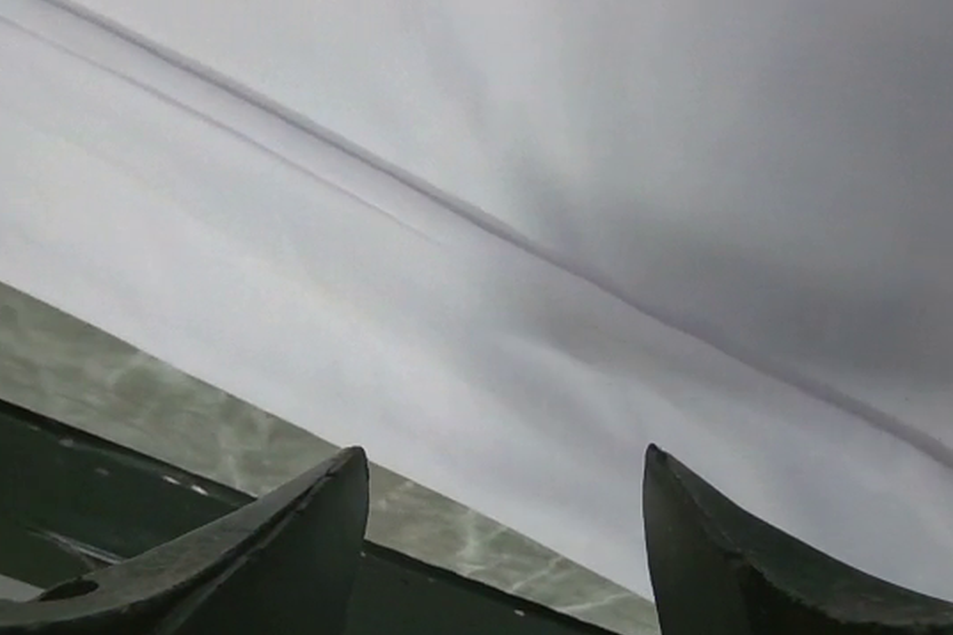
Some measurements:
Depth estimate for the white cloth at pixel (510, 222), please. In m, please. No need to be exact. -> About 0.17 m.
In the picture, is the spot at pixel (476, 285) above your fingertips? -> Yes.
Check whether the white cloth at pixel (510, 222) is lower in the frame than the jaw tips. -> No.
